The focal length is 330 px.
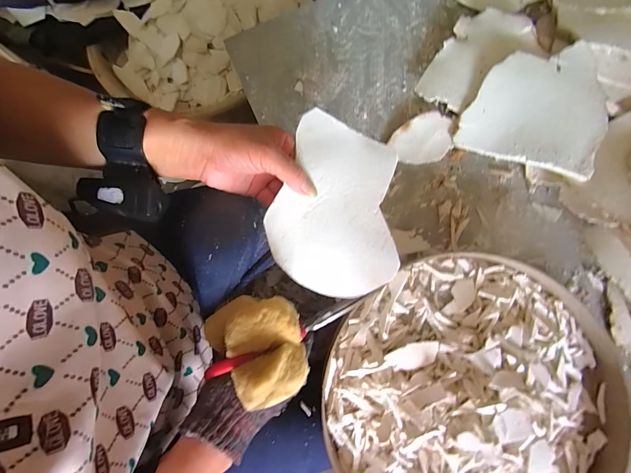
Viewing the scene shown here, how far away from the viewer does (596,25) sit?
43.4 cm

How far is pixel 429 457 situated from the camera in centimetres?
35.4

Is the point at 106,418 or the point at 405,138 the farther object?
the point at 405,138

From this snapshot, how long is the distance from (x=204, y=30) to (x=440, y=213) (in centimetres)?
68.4

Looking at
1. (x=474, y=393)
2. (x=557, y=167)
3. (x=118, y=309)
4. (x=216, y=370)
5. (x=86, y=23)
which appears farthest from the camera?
(x=86, y=23)

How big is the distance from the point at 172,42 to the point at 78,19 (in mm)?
252

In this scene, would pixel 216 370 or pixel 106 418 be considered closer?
pixel 106 418

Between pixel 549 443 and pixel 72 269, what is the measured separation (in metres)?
0.452

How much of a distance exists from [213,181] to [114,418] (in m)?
0.197

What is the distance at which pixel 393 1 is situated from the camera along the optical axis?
482 mm

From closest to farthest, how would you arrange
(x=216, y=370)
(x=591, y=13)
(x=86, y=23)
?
1. (x=216, y=370)
2. (x=591, y=13)
3. (x=86, y=23)

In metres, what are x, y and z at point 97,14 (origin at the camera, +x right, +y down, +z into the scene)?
(-0.515, -0.526, 0.791)

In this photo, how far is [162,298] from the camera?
322mm

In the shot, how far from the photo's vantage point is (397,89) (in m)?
0.454

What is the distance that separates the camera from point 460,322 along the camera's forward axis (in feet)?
1.242

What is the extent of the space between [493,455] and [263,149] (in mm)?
369

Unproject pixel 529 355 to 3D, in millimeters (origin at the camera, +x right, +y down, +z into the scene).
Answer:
(227, 126, 355)

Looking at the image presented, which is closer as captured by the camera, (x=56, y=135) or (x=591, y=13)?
(x=56, y=135)

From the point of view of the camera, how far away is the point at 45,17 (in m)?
0.783

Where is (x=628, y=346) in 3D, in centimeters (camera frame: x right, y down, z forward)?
(35.6, 12.5, 38.0)

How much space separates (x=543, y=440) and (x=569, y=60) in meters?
0.437

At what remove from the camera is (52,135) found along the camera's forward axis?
27.6cm

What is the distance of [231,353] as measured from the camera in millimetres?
269
